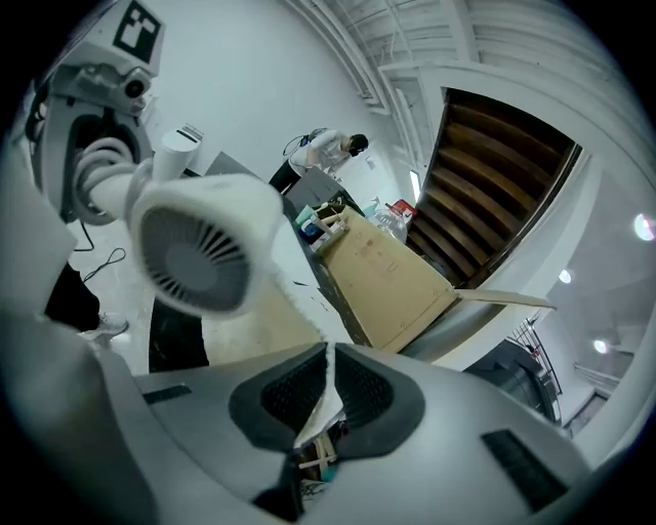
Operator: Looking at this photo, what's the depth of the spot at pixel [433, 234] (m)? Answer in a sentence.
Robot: The estimated depth of the spot at pixel [433, 234] from the camera is 1.985 metres.
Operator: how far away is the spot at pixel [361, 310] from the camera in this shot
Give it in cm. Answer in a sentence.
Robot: The spot at pixel [361, 310] appears at a camera distance of 49.1 centimetres.
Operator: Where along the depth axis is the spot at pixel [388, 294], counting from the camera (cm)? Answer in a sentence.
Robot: The range from the camera to the spot at pixel [388, 294] is 43.6 centimetres.
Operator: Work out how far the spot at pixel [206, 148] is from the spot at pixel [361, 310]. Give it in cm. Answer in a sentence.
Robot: The estimated distance from the spot at pixel [361, 310] to the spot at pixel [206, 148] is 251.6 centimetres.
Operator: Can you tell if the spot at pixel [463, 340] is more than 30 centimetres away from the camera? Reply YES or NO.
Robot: YES
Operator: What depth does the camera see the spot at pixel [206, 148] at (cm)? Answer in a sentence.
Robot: The range from the camera to the spot at pixel [206, 148] is 135.5 centimetres.
